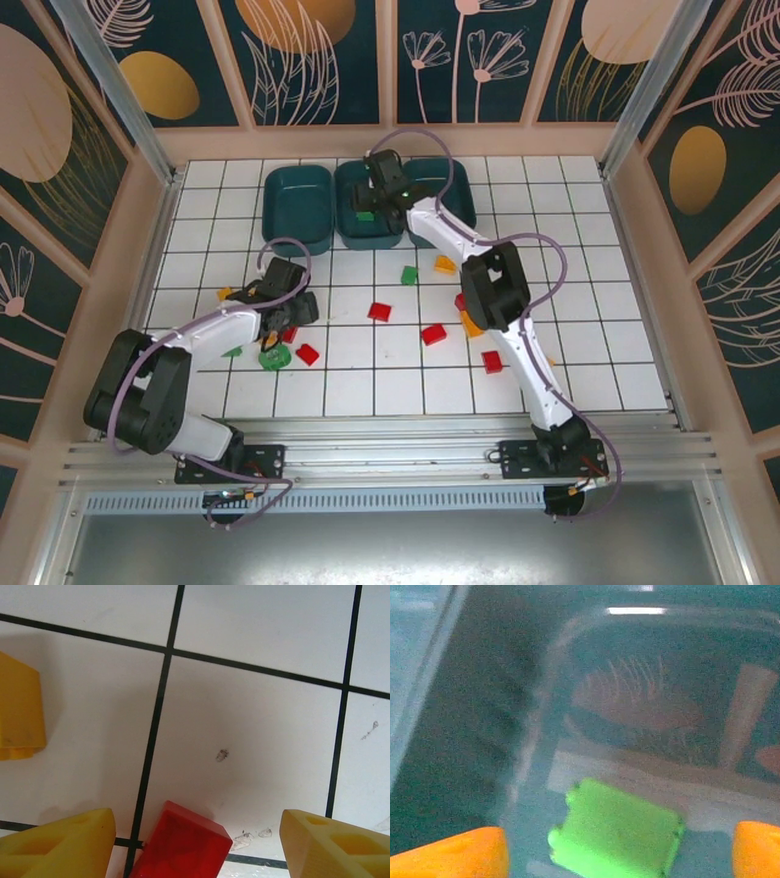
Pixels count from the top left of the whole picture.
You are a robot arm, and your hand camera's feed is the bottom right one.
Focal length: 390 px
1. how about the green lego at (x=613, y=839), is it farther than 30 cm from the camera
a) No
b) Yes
a
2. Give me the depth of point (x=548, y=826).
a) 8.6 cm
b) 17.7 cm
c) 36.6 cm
b
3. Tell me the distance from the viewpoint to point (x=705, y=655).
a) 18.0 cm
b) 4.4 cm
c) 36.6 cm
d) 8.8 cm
a
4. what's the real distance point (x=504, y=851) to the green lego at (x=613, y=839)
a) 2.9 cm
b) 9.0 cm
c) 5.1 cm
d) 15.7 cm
c
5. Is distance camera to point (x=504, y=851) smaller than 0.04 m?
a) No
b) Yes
a
